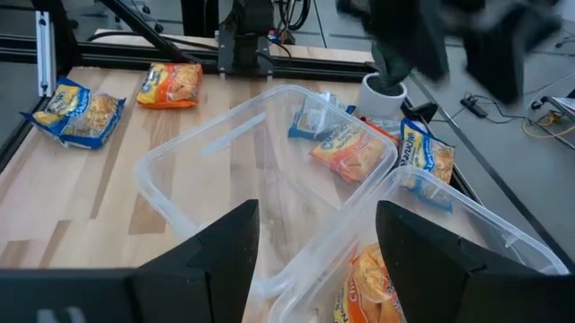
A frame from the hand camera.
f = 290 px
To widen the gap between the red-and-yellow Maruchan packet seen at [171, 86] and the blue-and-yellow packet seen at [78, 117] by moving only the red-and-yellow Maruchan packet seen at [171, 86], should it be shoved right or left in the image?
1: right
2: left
1
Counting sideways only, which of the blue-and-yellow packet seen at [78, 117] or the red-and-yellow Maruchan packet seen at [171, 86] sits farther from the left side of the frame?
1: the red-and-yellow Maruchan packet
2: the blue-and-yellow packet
1
